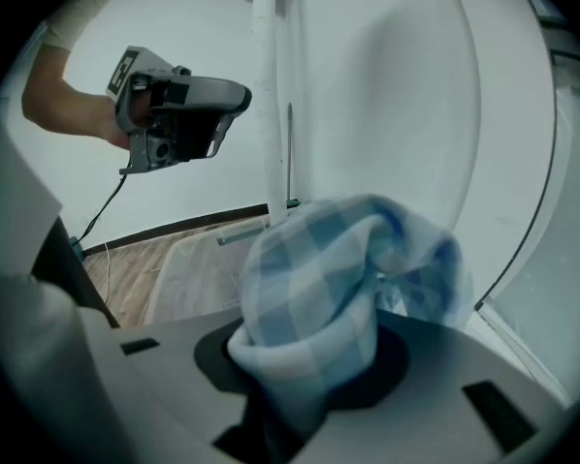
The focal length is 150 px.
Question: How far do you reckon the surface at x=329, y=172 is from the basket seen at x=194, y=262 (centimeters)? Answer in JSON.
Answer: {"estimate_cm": 57.8}

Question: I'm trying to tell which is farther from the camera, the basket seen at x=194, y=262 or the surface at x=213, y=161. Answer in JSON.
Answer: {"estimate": "surface at x=213, y=161"}

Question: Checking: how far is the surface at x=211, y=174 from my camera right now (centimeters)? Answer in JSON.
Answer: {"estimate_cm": 89.8}

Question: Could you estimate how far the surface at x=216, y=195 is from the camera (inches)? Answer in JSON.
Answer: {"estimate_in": 38.5}

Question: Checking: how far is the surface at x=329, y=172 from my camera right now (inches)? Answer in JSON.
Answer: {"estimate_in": 21.4}

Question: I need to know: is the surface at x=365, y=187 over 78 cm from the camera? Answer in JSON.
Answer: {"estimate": false}

